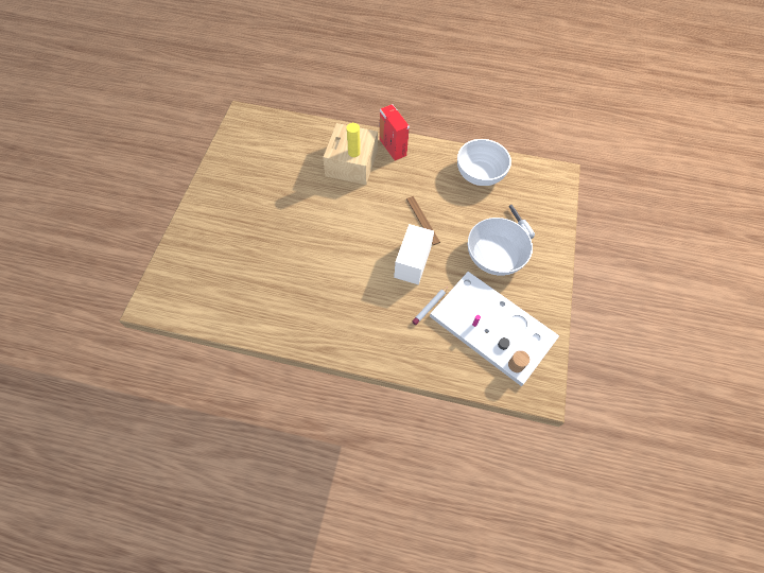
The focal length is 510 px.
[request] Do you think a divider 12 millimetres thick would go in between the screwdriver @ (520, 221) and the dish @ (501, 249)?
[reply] yes
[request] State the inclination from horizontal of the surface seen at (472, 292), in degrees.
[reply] 0
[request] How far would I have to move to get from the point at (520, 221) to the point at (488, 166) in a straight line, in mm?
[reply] 152
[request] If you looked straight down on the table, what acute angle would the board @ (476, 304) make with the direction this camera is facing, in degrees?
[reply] 52
